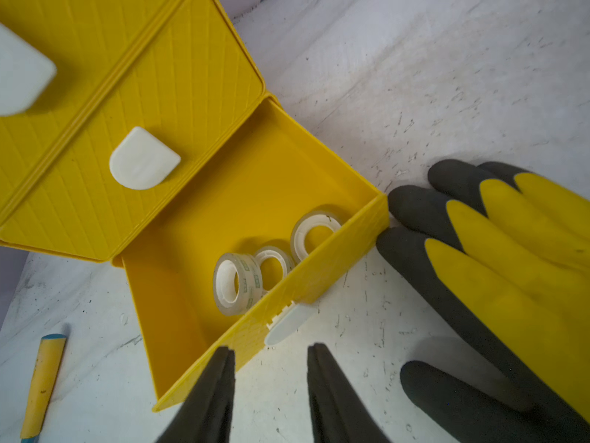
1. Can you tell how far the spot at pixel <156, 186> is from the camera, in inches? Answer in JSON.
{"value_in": 6.8}
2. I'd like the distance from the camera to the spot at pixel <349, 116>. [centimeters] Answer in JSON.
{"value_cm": 23.9}
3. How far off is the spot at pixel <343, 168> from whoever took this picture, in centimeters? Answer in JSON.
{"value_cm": 15.9}
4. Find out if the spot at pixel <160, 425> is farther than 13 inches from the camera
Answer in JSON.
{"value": false}
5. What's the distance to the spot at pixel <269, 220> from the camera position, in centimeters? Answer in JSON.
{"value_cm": 23.3}
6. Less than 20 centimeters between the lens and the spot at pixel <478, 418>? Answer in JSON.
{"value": true}
